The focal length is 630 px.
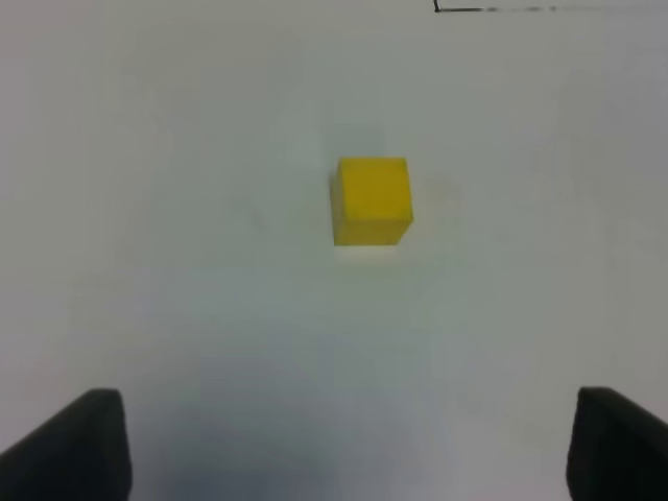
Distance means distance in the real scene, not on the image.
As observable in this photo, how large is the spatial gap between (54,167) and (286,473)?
0.693ft

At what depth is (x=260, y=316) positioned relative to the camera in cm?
34.1

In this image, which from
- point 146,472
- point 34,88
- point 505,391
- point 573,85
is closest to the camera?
point 146,472

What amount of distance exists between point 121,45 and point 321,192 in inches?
6.17

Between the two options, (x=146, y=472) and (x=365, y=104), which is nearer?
(x=146, y=472)

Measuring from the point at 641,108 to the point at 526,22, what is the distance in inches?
3.71

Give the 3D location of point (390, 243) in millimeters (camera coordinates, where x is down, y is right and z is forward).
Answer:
(-2, 33, 361)

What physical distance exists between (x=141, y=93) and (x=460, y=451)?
27.3cm

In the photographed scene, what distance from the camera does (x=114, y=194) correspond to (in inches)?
14.13

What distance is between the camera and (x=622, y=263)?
0.373 meters

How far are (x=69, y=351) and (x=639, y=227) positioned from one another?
328 millimetres

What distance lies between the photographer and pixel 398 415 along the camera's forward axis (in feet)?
1.079

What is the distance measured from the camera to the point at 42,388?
0.317 m

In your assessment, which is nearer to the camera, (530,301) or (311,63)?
(530,301)

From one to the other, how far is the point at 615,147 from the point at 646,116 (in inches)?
1.39

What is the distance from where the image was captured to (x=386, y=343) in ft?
1.121

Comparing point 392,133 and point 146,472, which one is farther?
point 392,133

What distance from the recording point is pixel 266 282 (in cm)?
34.8

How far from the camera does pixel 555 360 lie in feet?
1.140

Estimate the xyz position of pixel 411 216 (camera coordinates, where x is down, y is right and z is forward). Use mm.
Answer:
(-16, 41, 326)

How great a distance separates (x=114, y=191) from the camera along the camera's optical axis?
359mm

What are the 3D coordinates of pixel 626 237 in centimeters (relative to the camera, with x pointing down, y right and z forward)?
(-0.6, 17.4, 37.9)

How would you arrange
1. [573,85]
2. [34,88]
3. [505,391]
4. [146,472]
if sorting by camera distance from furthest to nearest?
[573,85]
[34,88]
[505,391]
[146,472]
